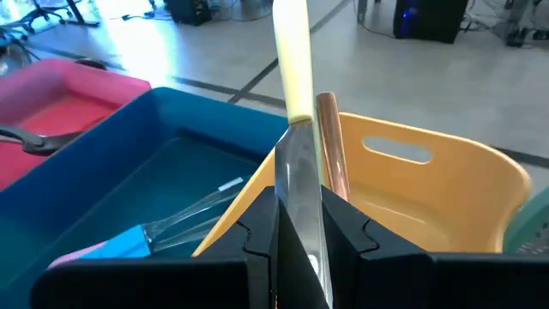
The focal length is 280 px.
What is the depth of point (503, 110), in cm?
156.2
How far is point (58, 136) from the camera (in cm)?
31.1
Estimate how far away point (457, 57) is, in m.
1.995
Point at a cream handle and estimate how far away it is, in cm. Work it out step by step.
Pixel: (292, 59)
Opposite edges: (279, 62), (311, 59)
Size in the image = √((311 − 279)² + (62 − 59)²) = 32 px
Actual size ≈ 1.5 cm
Distance from the camera = focal length × actual size / size in the image = 280 × 1.5 / 32 = 13.1 cm
